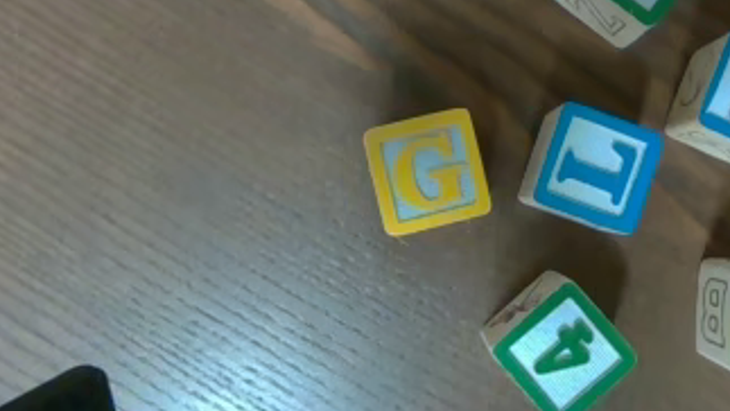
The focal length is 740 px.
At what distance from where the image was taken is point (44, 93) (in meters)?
0.238

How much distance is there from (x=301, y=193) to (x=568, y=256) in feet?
0.281

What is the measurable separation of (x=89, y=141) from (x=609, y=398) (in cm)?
18.0

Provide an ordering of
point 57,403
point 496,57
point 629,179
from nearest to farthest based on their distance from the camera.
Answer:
point 57,403 → point 629,179 → point 496,57

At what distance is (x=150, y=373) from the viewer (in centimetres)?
23.7

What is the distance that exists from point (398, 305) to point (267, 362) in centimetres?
4.3

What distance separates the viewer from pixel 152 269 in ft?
0.776

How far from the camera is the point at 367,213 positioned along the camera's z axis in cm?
23.2

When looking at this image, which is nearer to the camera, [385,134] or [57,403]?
[57,403]

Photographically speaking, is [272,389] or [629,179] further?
[272,389]

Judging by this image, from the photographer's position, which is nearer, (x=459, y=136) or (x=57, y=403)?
(x=57, y=403)

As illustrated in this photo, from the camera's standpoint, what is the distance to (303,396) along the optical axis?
9.19 inches

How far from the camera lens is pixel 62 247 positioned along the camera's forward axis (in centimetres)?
23.8

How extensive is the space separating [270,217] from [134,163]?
0.148ft

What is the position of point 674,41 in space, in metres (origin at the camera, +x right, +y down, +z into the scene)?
(0.100, -0.053, 0.224)

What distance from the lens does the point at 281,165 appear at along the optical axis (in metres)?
0.233

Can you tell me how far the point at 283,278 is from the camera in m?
0.234

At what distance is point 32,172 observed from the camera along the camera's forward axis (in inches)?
9.40

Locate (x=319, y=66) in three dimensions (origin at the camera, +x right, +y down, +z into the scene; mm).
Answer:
(-14, -44, 232)

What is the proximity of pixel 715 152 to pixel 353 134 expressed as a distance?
0.113m

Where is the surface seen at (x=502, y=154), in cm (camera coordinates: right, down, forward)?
(4.4, -1.6, 22.8)

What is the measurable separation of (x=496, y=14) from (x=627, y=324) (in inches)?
4.20

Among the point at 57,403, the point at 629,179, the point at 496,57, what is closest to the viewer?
the point at 57,403
